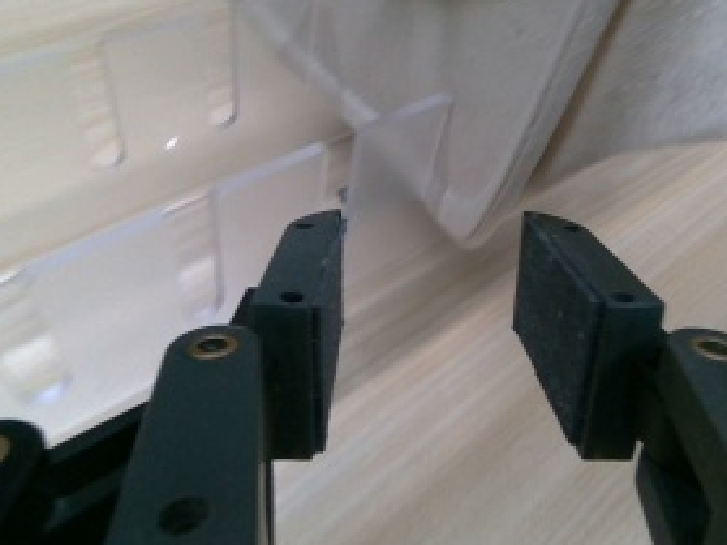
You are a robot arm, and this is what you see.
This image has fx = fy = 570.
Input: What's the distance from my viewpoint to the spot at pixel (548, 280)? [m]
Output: approximately 0.099 meters
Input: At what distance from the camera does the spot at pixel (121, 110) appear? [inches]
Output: approximately 6.6 inches
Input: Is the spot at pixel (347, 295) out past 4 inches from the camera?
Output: yes
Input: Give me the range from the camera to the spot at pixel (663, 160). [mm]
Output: approximately 243 millimeters
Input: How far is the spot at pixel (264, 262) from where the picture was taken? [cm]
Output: approximately 14.7 centimeters
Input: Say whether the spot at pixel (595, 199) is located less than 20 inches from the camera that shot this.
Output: yes
